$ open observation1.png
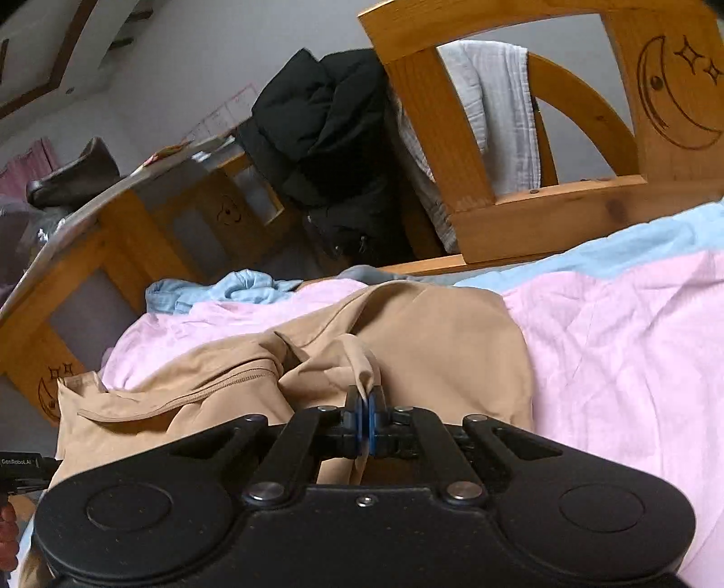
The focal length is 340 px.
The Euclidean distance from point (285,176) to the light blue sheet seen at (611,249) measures 631 millimeters.
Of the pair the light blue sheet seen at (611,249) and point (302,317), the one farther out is point (302,317).
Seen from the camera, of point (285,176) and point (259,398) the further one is point (285,176).
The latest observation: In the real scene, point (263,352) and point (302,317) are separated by 73 millimeters, point to point.
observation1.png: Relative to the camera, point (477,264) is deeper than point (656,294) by 160 millimeters.
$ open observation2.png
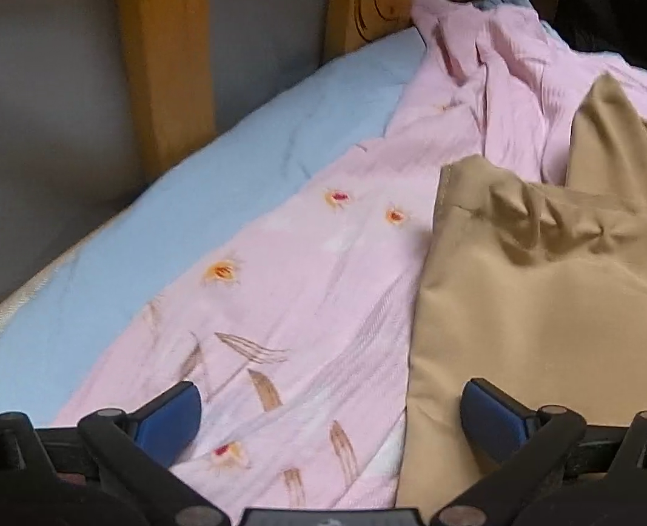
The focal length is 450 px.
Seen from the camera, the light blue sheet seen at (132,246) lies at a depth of 205 millimeters.
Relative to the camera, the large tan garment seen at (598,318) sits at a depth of 157 millimeters.
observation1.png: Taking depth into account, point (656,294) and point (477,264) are 179 millimeters apart.
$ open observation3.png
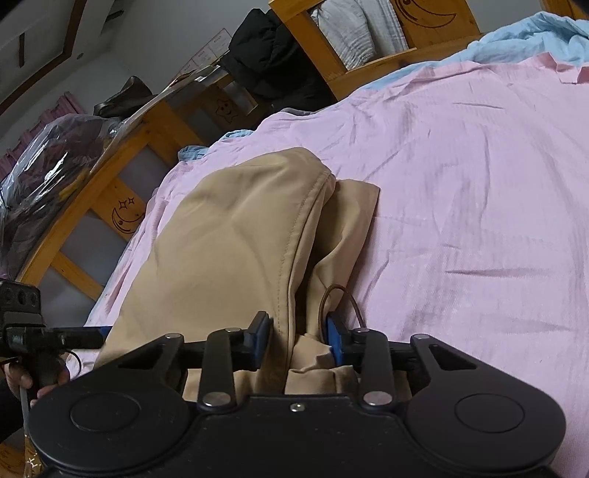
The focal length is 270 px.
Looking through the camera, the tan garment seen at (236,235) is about 183 millimeters away.
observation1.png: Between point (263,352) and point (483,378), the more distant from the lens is point (263,352).
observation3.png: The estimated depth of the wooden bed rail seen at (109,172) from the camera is 602 millimeters.
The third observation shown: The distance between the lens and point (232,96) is 902 millimeters.
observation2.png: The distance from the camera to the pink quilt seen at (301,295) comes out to 190 millimeters.
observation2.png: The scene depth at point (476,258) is 181 millimeters.
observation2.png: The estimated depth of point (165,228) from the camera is 214 millimeters.
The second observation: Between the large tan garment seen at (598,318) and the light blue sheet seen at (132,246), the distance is 211 millimeters.
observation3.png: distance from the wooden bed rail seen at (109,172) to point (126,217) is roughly 139 millimeters
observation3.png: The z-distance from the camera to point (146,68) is 2306 millimeters.
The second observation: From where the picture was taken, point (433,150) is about 266 millimeters away.
